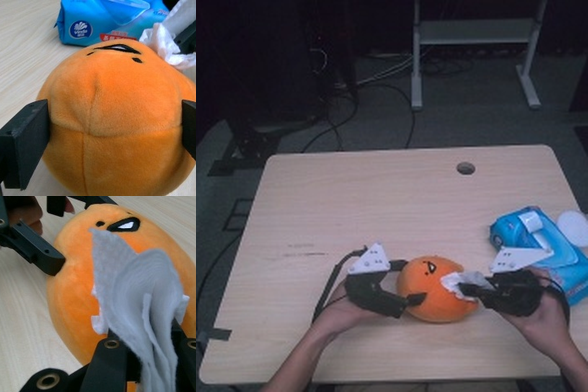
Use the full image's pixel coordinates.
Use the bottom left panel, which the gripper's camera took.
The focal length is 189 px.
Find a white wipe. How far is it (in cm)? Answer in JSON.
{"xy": [134, 291], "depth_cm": 8.2}
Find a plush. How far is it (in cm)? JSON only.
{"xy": [70, 296], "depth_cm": 9.7}
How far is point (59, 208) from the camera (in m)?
0.207
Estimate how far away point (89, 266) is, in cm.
12.3
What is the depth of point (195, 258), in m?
0.249
